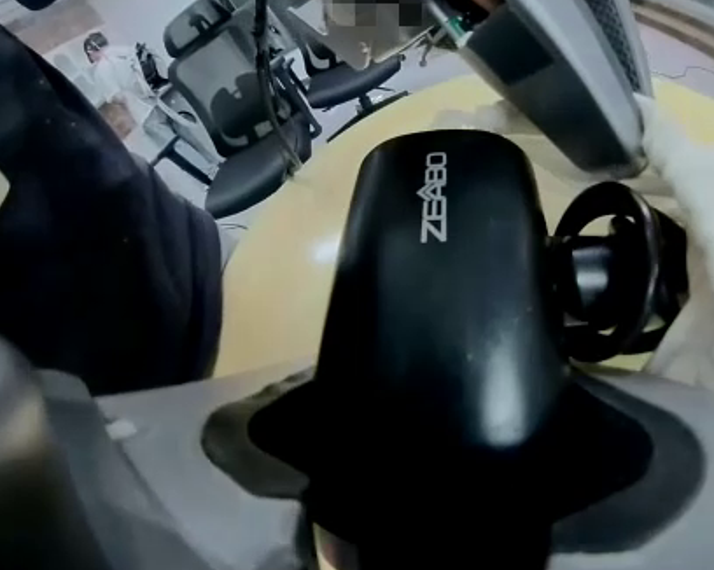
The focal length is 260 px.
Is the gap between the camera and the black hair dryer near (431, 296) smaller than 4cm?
Nope
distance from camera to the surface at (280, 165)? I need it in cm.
Roughly 96.5cm
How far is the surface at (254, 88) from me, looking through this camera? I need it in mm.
Roughly 1079mm
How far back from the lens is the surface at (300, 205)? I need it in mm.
Roughly 311mm
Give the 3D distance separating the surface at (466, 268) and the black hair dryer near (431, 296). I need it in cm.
Roughly 1.6cm
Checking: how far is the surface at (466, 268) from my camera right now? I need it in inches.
Roughly 3.5in
